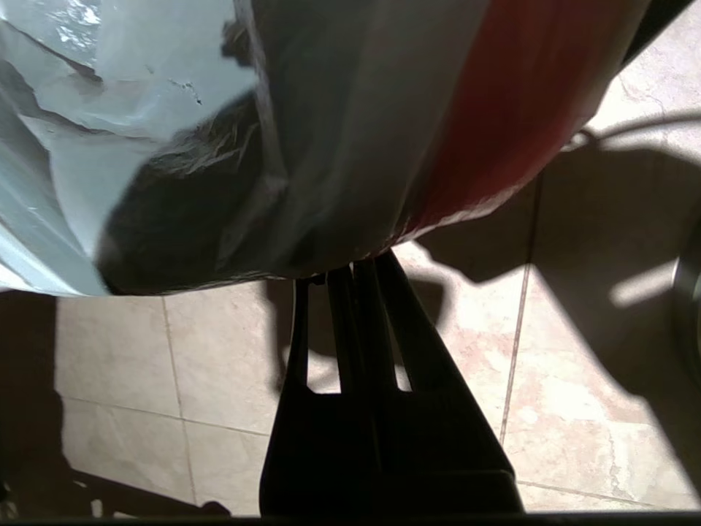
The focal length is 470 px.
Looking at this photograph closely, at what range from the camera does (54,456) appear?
545 mm

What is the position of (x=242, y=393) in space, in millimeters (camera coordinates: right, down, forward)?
(-105, 124, 445)

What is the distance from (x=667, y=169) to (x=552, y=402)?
185 mm

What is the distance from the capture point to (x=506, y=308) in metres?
0.36

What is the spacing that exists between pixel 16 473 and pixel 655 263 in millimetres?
733

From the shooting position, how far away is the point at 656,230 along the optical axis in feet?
1.05

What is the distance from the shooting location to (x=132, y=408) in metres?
0.49

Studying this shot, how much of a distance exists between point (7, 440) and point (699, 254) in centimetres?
73.3

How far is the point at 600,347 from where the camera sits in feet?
1.17

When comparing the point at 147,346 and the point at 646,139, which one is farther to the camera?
the point at 147,346

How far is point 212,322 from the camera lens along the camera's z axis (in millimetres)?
425

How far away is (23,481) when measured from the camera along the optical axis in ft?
1.89

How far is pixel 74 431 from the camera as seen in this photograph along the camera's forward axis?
0.52m

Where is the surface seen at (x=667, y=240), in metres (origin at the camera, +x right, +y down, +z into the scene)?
(0.204, -0.014, 0.320)

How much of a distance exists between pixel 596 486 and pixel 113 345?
0.46 m

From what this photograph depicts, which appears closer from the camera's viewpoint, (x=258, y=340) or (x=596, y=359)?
(x=596, y=359)

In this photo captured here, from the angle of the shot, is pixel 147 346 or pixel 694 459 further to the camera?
pixel 147 346

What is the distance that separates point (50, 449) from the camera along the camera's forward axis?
54.3 centimetres

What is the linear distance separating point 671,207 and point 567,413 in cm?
17.0

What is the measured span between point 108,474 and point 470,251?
0.49 m

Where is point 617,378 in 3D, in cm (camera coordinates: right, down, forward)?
(19.5, 8.5, 36.1)

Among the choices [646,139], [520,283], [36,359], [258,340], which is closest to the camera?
[646,139]

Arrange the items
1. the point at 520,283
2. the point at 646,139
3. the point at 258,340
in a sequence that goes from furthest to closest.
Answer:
the point at 258,340
the point at 520,283
the point at 646,139
